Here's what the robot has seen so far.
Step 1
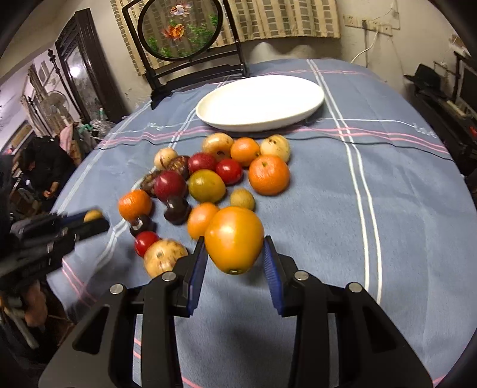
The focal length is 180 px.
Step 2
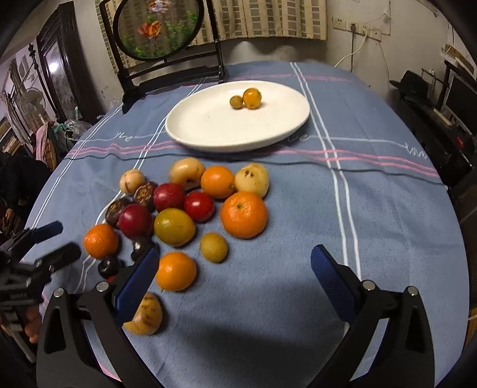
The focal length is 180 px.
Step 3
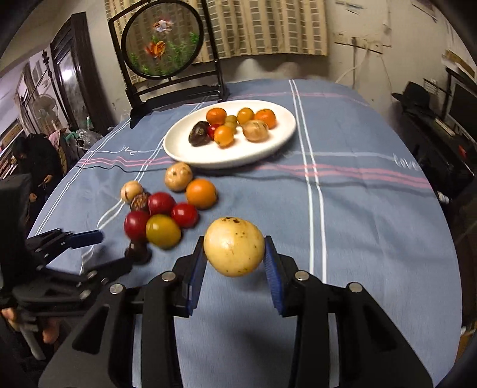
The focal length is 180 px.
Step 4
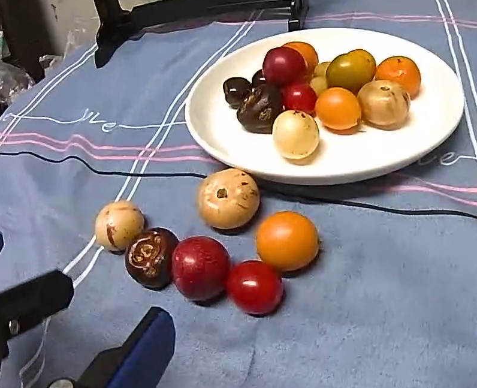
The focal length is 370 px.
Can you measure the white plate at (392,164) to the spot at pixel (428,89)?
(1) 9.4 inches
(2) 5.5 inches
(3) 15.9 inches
2

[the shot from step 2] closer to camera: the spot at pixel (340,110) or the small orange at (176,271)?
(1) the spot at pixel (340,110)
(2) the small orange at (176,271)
2

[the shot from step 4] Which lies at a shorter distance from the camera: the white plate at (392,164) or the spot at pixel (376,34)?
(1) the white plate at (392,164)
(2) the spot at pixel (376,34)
1

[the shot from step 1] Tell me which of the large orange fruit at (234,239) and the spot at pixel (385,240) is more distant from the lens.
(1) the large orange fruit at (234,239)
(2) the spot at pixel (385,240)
2

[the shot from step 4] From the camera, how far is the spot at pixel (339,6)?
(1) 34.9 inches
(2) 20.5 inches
2

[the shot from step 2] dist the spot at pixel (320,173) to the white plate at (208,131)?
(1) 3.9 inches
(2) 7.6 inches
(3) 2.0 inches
2

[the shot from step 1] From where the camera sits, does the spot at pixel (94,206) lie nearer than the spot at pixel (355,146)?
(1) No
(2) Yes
1

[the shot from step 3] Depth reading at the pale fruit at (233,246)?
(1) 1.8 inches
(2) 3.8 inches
2

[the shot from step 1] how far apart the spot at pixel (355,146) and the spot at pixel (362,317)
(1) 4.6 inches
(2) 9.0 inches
2

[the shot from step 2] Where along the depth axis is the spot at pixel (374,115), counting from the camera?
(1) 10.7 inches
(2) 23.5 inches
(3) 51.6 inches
1

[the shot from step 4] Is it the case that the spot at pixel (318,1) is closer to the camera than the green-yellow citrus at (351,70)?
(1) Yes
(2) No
2

